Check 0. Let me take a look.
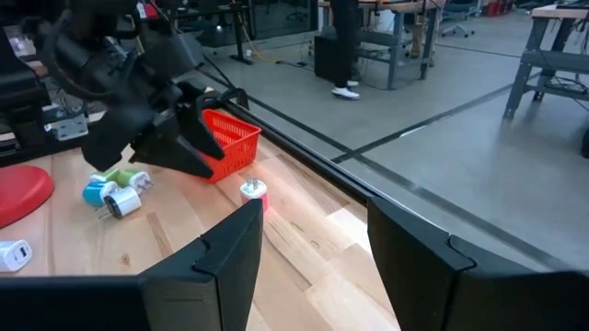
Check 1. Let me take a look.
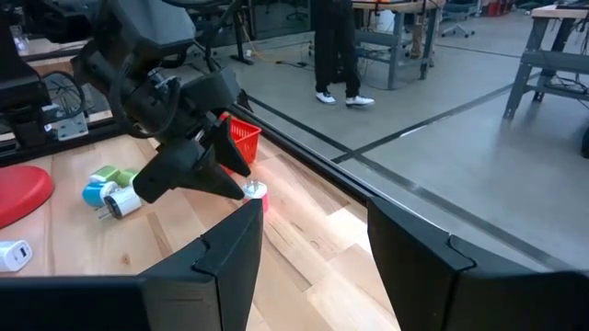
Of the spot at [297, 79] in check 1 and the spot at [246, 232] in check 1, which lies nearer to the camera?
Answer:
The spot at [246, 232] in check 1
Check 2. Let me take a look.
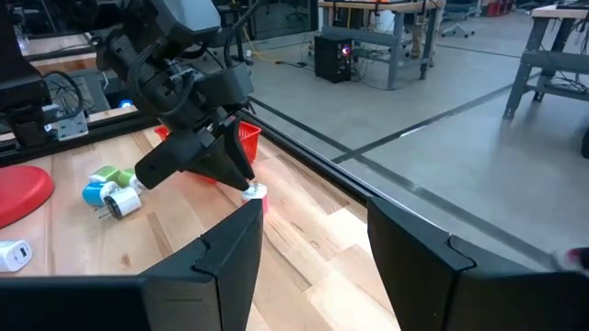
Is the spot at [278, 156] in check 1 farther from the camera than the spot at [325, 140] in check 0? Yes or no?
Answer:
No
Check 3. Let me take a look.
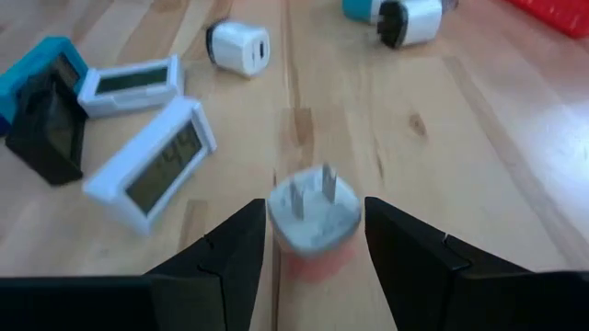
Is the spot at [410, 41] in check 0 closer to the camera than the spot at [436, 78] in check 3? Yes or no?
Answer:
No
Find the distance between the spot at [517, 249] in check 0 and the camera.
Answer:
Roughly 136 centimeters
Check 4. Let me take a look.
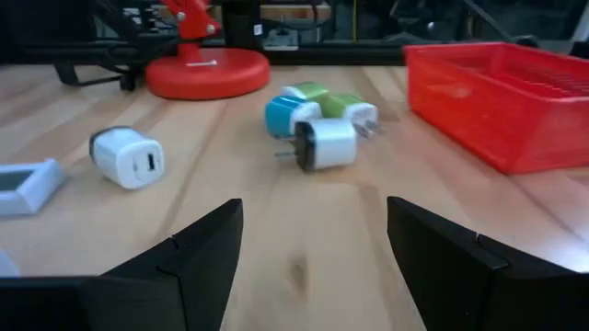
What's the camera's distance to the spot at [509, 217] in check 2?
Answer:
Roughly 153 centimeters
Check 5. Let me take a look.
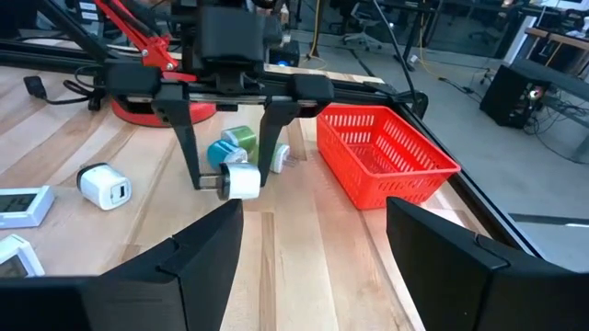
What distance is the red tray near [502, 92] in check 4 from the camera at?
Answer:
Roughly 18 centimeters
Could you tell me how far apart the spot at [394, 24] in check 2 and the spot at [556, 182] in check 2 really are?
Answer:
Roughly 199 centimeters
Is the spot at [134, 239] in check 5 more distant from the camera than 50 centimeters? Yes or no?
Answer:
No
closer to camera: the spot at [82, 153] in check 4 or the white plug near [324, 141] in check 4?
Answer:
The white plug near [324, 141] in check 4
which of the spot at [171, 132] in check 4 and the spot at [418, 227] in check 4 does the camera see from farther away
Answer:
The spot at [171, 132] in check 4
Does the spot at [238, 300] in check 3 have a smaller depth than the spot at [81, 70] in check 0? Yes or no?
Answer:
Yes
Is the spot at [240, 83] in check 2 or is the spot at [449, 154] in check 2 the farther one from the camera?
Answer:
The spot at [449, 154] in check 2
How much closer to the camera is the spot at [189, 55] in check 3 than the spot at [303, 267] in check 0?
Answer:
8 centimeters
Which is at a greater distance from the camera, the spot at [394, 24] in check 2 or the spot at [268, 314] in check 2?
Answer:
The spot at [394, 24] in check 2
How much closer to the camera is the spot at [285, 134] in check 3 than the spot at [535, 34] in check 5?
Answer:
267 centimeters
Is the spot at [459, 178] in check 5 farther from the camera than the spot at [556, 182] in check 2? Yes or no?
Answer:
No
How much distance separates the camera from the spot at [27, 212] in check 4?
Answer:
Roughly 16 centimeters
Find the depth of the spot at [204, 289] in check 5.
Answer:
Roughly 7 centimeters
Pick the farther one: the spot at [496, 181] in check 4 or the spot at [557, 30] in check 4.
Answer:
The spot at [557, 30] in check 4
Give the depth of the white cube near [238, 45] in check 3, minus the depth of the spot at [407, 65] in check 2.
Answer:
-326 centimeters
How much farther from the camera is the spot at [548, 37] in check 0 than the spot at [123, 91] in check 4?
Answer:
209 centimeters
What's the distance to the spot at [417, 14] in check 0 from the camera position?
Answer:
Roughly 312 centimeters
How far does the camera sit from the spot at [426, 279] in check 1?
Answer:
Roughly 7 centimeters
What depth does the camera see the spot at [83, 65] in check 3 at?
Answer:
Roughly 21 centimeters
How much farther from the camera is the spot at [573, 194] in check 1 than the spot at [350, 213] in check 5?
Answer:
135 centimeters
